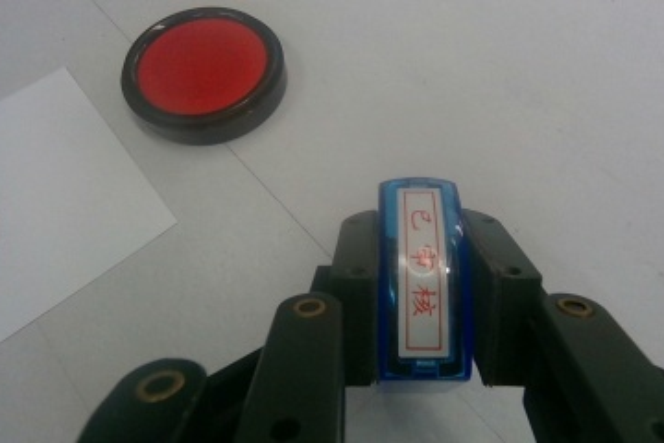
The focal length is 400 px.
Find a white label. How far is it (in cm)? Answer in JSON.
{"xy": [423, 296], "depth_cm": 8.6}
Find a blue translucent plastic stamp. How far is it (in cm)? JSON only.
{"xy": [423, 272], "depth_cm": 8.7}
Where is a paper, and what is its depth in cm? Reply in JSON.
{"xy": [78, 211], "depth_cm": 15.8}
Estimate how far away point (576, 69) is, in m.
0.189
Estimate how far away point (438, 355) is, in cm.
8.4
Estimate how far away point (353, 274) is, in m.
0.078
